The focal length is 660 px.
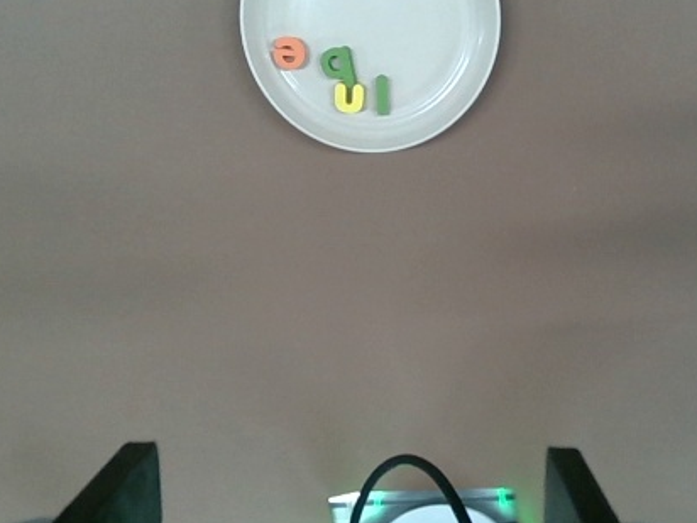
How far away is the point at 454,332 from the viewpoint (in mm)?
620

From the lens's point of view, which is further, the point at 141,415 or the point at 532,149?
the point at 141,415

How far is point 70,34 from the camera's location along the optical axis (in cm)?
54.0

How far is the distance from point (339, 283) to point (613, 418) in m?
0.31

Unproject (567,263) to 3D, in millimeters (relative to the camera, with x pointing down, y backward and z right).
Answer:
(2, -578, 198)

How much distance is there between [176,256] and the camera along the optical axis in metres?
0.62

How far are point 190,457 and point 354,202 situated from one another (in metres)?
0.34

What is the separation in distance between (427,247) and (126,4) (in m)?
0.32

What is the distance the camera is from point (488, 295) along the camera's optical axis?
1.967 feet

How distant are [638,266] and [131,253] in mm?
463

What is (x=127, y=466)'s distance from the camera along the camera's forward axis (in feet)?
0.47

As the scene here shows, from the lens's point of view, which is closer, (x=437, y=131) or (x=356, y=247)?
(x=437, y=131)

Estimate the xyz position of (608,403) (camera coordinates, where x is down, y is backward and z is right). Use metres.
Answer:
(0.140, -0.636, 0.257)

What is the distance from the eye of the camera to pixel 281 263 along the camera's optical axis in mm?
609

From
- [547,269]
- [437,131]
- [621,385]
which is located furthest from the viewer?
[621,385]

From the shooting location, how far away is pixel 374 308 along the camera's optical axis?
24.33 inches

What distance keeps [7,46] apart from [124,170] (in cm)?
13.4

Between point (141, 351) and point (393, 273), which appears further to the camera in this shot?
point (141, 351)

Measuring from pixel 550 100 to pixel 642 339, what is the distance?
9.75 inches

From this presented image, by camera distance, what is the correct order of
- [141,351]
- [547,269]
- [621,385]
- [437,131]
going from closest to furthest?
[437,131] < [547,269] < [621,385] < [141,351]

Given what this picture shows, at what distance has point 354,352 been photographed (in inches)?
25.23

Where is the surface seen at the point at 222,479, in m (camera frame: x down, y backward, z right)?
(0.231, -0.722, -0.132)

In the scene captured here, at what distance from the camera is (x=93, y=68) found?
0.55 m
